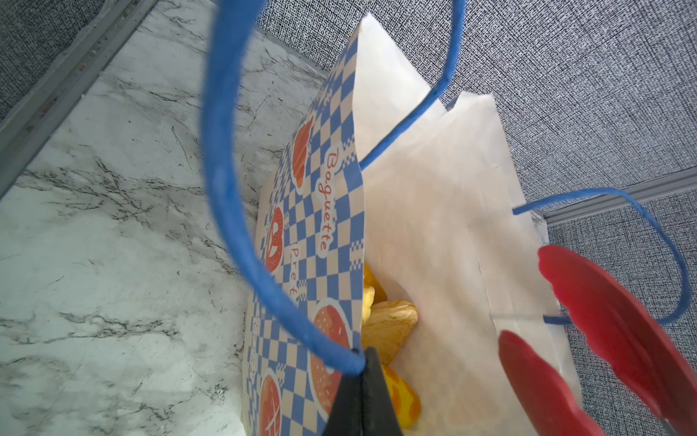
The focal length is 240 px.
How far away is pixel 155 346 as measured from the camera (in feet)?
0.844

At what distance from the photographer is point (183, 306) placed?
27.7cm

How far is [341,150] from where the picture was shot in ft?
0.364

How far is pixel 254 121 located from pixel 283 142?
0.166 feet

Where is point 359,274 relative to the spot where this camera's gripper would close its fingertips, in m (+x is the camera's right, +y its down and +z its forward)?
(0.002, -0.033, -0.004)

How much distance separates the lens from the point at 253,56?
411mm

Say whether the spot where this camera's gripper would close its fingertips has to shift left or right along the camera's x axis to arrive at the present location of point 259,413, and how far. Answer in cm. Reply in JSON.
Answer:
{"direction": "left", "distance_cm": 6.7}

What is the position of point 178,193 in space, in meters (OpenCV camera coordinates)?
(-0.222, -0.033, 0.302)

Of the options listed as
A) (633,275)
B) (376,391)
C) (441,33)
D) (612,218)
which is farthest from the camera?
(612,218)

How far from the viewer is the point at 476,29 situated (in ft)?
1.440

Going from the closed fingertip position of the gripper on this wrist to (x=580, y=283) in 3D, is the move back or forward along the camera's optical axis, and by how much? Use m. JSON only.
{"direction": "forward", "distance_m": 0.018}

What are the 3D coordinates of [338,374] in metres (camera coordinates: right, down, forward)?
(-0.006, 0.045, 0.078)

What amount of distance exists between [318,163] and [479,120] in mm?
129

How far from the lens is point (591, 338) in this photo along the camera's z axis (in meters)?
0.116

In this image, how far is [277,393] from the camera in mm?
142

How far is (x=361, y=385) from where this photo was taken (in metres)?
0.072

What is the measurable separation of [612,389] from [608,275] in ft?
2.691

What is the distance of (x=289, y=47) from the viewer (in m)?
0.458

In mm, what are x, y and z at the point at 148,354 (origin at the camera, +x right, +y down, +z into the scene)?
(-217, 129, 253)

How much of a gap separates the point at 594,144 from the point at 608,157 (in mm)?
64

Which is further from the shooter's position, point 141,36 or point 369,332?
point 141,36

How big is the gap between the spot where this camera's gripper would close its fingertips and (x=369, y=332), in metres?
0.162

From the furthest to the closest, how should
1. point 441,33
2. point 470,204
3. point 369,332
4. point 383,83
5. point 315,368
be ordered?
point 441,33
point 369,332
point 470,204
point 383,83
point 315,368

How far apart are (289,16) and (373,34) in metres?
0.429

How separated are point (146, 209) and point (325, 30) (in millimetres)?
427

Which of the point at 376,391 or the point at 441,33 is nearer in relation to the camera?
the point at 376,391
